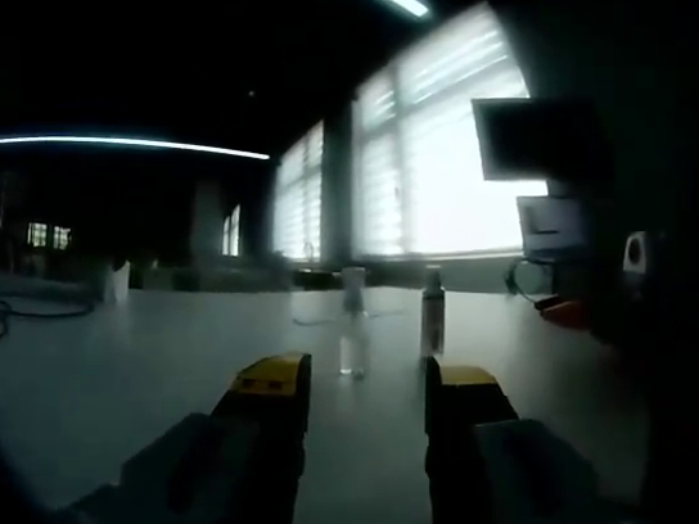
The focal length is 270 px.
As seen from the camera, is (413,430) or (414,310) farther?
(414,310)

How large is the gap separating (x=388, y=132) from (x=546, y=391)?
7.664ft

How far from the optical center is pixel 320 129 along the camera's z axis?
315.3 centimetres

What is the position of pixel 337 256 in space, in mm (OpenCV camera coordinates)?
(-123, -58, 2761)

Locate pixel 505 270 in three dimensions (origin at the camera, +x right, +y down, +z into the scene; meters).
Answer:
(0.848, 0.056, 1.322)

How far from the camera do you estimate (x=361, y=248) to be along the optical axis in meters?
2.443

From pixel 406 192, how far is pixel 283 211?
241.7 centimetres

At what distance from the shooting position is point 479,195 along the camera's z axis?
1480mm

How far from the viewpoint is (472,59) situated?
139.5 cm

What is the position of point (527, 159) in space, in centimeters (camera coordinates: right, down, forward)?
(70.5, -39.4, 86.3)

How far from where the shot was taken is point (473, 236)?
1527 millimetres

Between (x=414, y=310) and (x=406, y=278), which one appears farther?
(x=406, y=278)

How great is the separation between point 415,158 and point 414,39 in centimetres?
123.7

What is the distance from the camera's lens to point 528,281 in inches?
39.43

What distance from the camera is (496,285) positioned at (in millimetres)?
1364

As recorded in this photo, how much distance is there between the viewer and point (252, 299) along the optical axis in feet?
3.095

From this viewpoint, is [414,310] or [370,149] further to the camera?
[370,149]

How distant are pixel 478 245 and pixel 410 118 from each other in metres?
1.180

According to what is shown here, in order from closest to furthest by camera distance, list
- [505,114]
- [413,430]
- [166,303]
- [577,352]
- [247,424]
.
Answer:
[247,424] < [413,430] < [577,352] < [166,303] < [505,114]

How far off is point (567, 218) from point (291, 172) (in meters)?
3.644

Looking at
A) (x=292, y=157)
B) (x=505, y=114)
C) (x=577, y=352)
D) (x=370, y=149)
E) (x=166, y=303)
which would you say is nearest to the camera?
(x=577, y=352)

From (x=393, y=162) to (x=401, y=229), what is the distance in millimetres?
566

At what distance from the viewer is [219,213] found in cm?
425.5
